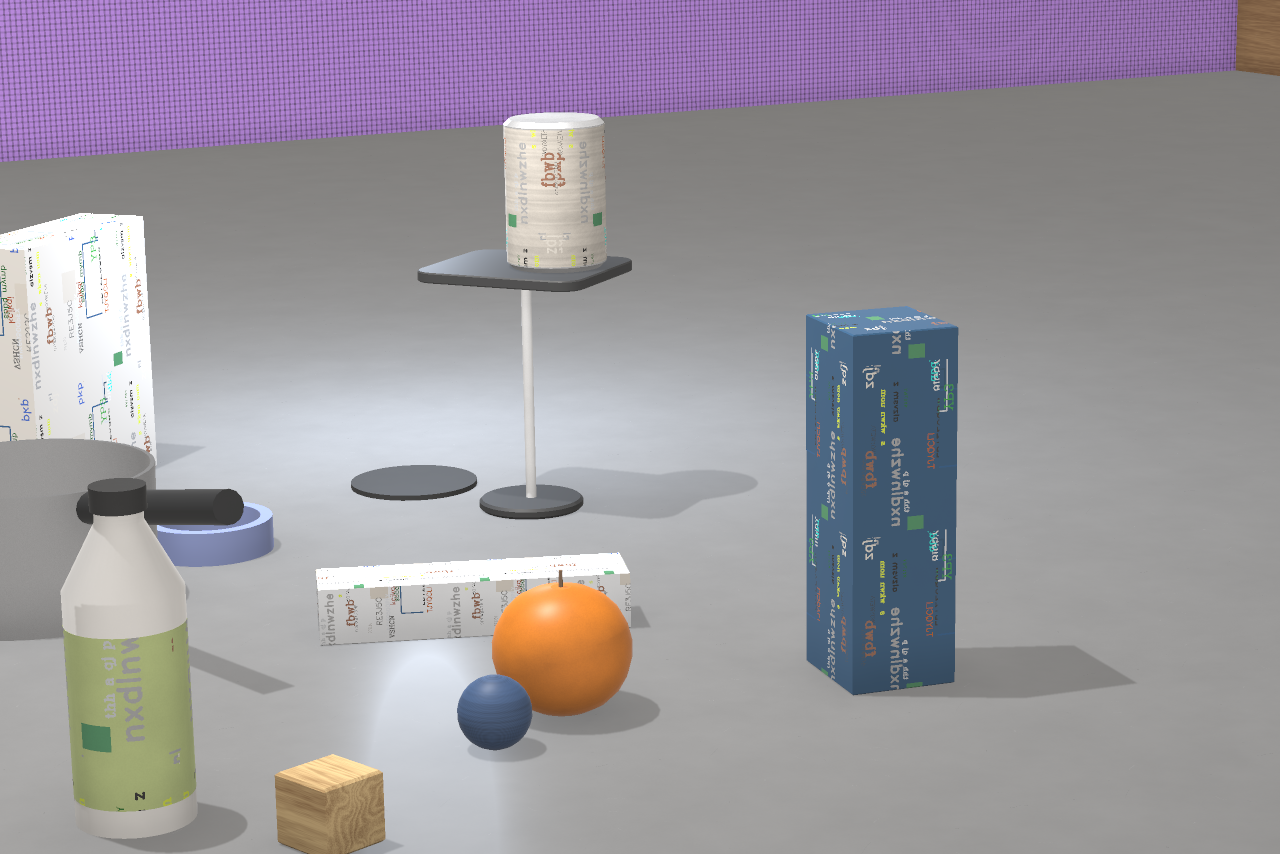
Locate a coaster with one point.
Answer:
[414,482]

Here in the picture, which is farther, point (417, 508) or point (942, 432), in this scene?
point (417, 508)

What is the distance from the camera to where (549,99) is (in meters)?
4.521

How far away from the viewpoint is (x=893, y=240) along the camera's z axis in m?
3.299

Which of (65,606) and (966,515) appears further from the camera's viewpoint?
(966,515)

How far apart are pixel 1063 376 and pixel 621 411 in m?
0.420

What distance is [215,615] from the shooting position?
1840mm

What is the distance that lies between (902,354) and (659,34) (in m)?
3.031

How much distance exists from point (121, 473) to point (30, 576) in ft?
0.500

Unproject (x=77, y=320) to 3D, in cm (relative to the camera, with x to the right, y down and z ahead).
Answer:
(-43.2, -8.2, 212.6)

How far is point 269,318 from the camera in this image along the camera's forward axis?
2.874 m

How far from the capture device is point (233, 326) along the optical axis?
2834 mm

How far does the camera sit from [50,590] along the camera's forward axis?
178.9 cm

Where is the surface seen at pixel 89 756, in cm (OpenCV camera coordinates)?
(-28.7, 17.2, 144.5)

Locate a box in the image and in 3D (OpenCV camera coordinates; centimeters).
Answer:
(448,595), at (-12.3, 10.8, 177.5)

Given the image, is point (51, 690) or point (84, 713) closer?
point (84, 713)

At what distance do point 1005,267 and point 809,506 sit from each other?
145.8 centimetres

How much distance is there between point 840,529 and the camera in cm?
165.2

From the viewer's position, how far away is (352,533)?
203.8 centimetres
